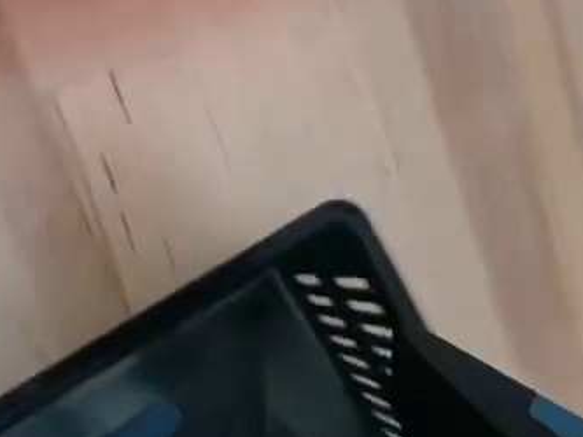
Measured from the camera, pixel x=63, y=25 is 15.0 centimetres away.
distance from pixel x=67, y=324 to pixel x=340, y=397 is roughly 8.2 centimetres
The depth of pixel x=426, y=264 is 17.6 centimetres.
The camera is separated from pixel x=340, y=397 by 16.9 centimetres.
